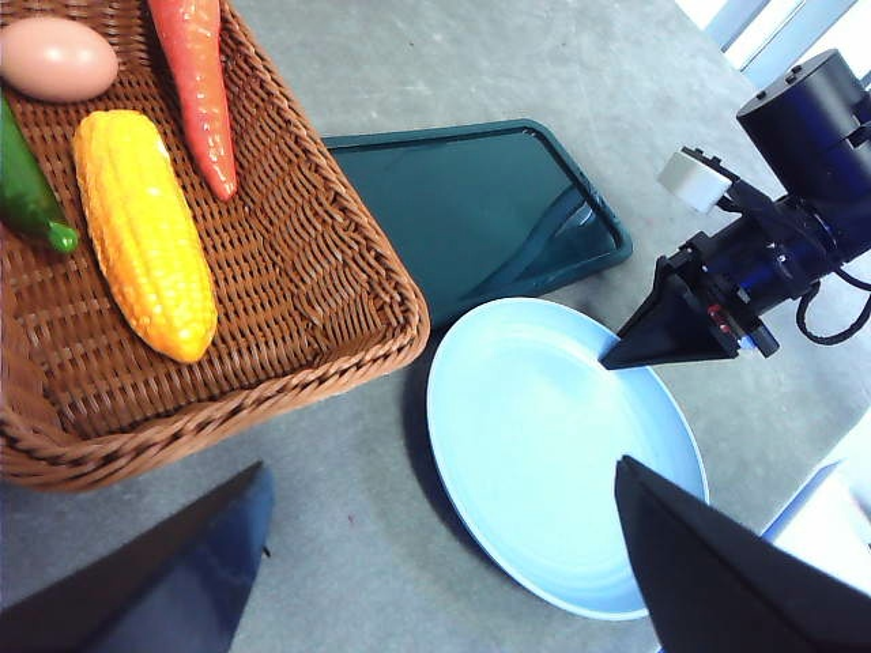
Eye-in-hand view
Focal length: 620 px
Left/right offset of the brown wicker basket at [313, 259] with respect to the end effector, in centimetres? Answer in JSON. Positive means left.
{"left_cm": 7.6}
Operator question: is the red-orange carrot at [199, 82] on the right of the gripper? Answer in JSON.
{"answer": false}
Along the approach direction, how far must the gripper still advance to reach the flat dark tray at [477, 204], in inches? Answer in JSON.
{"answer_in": 15.2}
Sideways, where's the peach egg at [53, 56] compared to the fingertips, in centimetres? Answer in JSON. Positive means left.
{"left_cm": 20.7}
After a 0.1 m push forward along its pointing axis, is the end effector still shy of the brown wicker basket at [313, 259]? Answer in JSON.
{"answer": true}
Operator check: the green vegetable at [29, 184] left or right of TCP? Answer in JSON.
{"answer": "left"}
